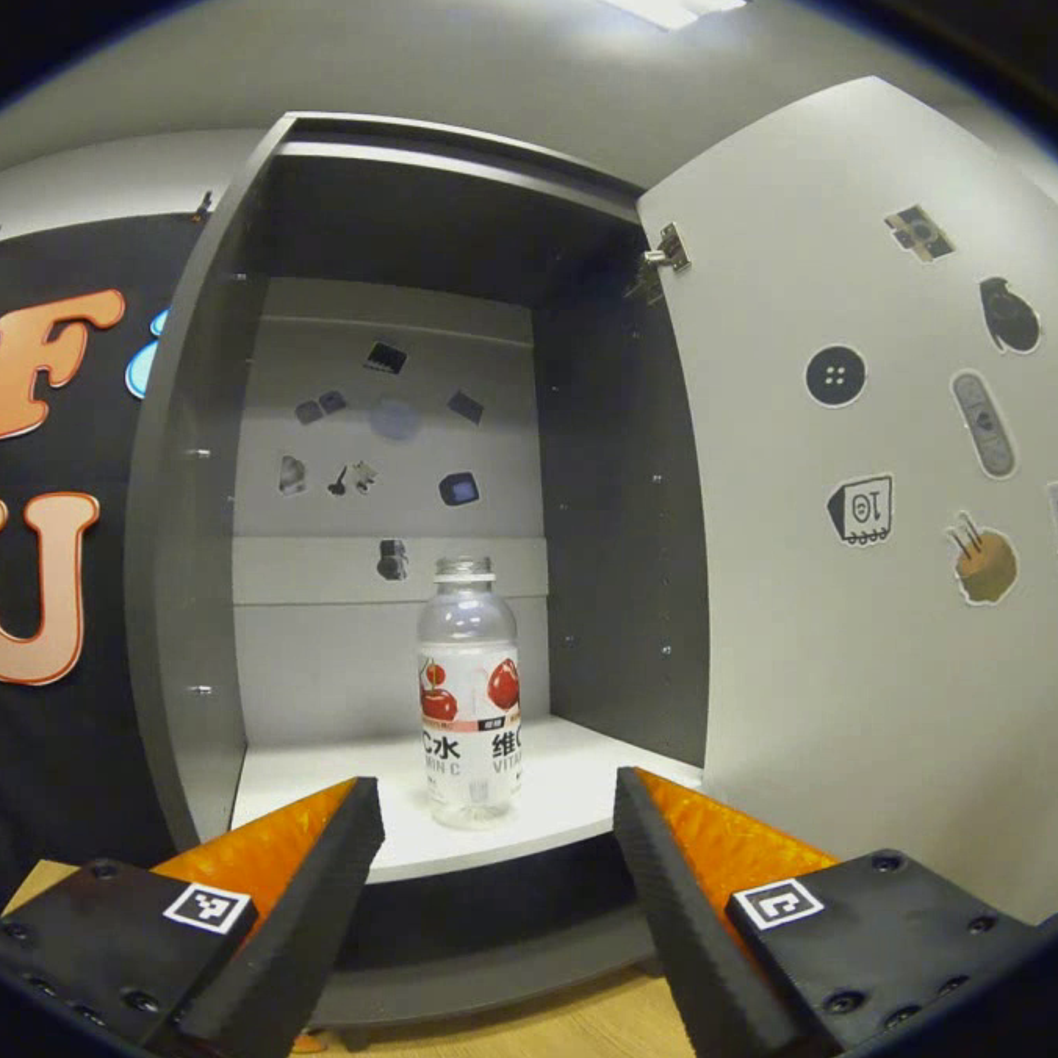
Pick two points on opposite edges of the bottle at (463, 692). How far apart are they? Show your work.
True size ≈ 5.9 cm
Edges: (420, 695), (519, 689)
Size in the image = sqrt((519 - 420)^2 + (695 - 689)^2) = 99 px
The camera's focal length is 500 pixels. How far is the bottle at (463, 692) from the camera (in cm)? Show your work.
Depth = focal length * true size / size in the image = 500 * 5.9 / 99 = 29.8 cm
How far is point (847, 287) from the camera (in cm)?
20.5
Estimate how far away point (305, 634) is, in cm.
48.3
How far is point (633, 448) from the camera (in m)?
0.439
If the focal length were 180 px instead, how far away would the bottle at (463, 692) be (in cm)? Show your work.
Depth = focal length * true size / size in the image = 180 * 5.9 / 99 = 10.7 cm
